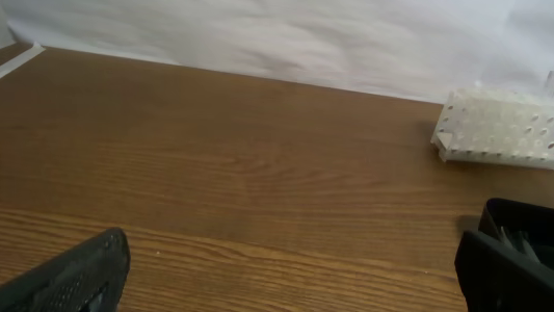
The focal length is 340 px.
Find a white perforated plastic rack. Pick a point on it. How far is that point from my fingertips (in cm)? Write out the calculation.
Where the fingertips would meet: at (291, 250), depth ≈ 9.7 cm
White perforated plastic rack: at (508, 128), depth ≈ 43.7 cm
Forward = object depth - fingertip depth = 43.7 - 9.7 = 34.0 cm
Right of the fingertips ≈ 28.5 cm
Down from the fingertips ≈ -3.3 cm
Distance = sqrt(forward^2 + right^2 + down^2) = sqrt(34.0^2 + 28.5^2 + (-3.3)^2) = 44.5 cm
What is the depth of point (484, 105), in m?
0.427
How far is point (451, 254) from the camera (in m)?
0.322
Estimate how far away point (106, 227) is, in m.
0.301
